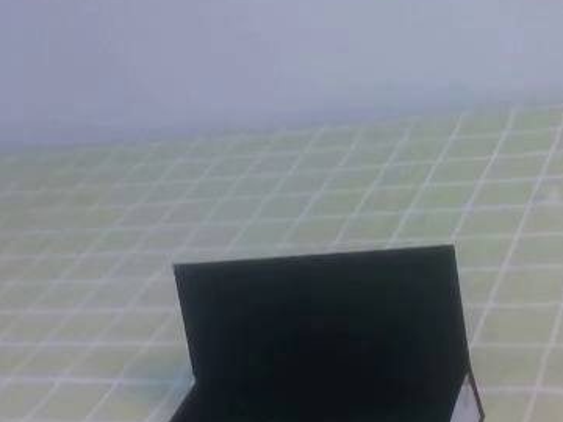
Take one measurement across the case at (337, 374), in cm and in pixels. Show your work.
Physical size ~ 16.2 cm
Edge pixels: (192, 370), (473, 379)
Size in the image = sqrt((473 - 192)**2 + (379 - 370)**2) = 281 px
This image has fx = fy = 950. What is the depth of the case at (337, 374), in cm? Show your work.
Depth = focal length * physical size / size in the image = 950 * 16.2 / 281 = 54.8 cm
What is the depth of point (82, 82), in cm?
96.5
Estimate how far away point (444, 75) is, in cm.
83.0
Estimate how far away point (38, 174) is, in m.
1.012
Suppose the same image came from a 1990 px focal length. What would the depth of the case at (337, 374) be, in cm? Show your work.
Depth = focal length * physical size / size in the image = 1990 * 16.2 / 281 = 114.7 cm
